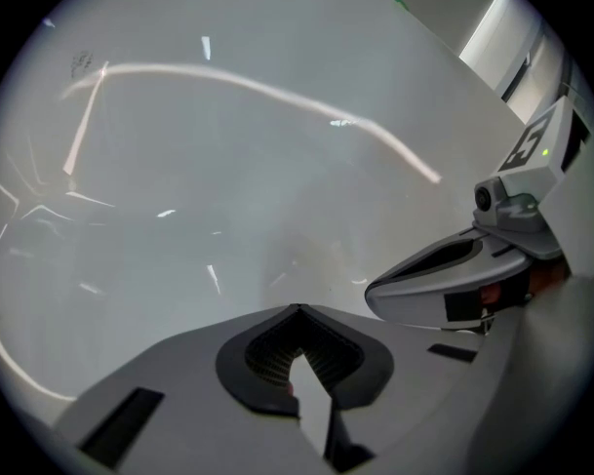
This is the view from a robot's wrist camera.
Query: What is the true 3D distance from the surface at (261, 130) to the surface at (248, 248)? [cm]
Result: Approximately 14.3 cm
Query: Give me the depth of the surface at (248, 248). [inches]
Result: Approximately 6.9 in
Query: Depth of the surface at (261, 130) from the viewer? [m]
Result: Approximately 0.146 m
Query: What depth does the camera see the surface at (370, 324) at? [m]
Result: Approximately 0.072 m
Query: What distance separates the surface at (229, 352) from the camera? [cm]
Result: Approximately 4.8 cm
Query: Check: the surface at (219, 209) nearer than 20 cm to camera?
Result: Yes
